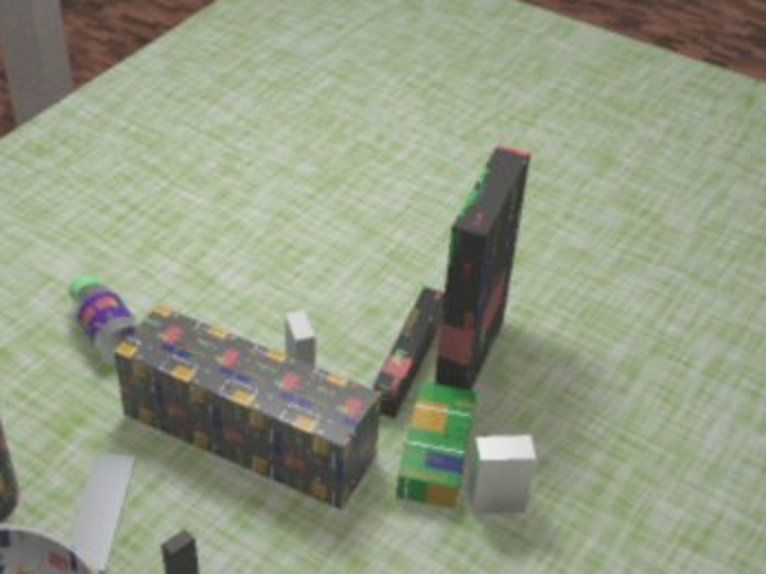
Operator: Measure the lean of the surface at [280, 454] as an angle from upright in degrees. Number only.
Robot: 0
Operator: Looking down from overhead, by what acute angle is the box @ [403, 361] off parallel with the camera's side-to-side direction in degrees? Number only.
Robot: 70
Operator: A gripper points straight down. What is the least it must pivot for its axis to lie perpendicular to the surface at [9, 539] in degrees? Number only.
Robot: 78
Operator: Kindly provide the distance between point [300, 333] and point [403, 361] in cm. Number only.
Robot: 9.1
